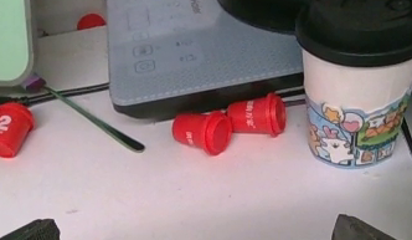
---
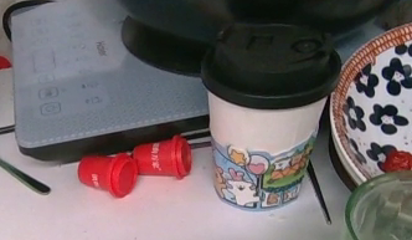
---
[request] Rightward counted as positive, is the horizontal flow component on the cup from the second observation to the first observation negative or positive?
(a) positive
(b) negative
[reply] a
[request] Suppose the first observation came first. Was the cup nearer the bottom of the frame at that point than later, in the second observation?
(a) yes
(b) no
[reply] b
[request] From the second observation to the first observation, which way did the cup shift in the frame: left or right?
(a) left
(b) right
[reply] b
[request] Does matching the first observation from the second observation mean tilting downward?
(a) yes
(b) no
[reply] a
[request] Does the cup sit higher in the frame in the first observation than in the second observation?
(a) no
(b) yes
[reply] b
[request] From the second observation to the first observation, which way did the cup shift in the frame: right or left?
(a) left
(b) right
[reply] b
